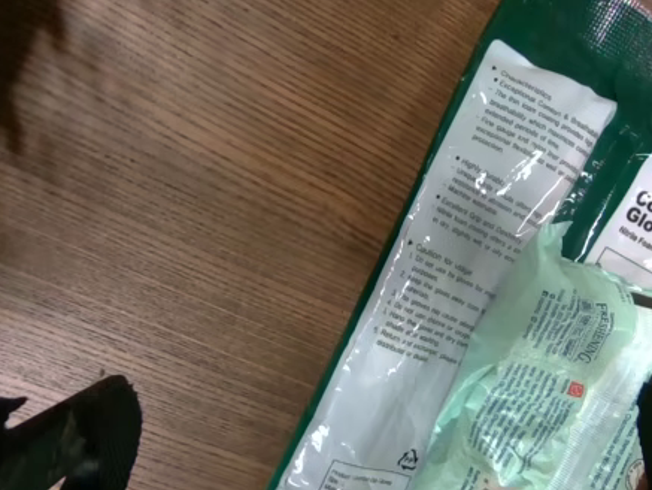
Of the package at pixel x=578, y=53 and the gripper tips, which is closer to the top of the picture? The package at pixel x=578, y=53
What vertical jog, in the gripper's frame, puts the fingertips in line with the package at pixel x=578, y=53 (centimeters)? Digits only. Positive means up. 5
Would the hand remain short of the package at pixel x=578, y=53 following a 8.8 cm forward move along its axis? Yep
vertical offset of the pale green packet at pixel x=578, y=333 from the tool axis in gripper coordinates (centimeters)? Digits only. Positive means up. -2
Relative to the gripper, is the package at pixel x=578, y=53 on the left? Nope
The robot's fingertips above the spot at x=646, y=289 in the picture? Nope
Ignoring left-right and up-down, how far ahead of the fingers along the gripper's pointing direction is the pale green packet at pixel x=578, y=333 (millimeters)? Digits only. 51
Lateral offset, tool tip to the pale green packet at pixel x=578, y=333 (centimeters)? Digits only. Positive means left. -6
